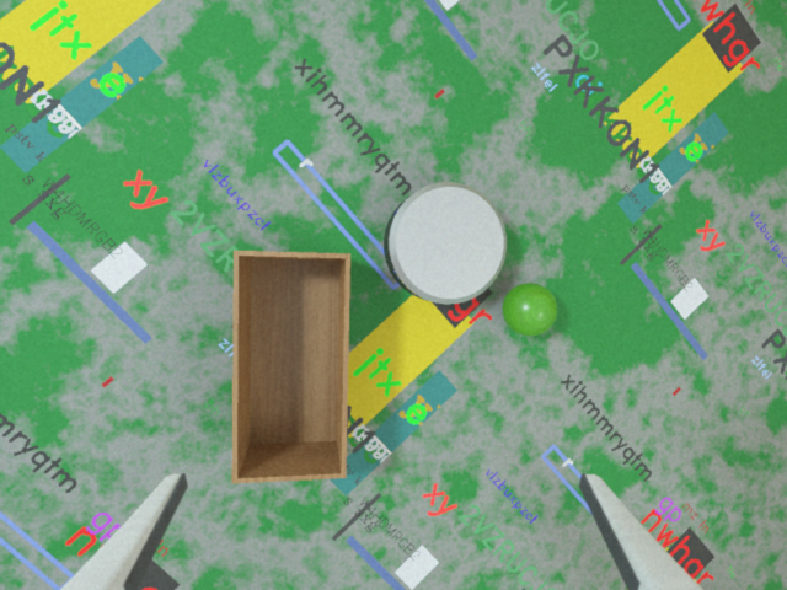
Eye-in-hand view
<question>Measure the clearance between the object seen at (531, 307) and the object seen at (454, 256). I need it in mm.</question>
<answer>19</answer>
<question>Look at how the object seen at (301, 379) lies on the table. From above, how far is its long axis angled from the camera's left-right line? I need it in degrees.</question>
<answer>89</answer>
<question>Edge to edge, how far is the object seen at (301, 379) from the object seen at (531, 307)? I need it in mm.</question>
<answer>118</answer>
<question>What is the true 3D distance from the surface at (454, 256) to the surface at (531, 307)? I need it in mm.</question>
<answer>67</answer>
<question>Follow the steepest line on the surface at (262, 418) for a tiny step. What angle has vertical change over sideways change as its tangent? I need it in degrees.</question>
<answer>0</answer>
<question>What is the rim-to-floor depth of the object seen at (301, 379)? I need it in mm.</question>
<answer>58</answer>
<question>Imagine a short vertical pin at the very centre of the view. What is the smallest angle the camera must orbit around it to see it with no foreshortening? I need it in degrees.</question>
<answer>80</answer>
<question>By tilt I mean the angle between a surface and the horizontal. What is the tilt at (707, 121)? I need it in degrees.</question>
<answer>0</answer>
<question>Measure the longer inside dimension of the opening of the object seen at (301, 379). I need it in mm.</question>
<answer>134</answer>
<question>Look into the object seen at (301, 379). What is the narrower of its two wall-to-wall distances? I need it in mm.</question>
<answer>63</answer>
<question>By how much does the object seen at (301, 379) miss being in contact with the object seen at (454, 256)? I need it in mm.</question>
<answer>29</answer>
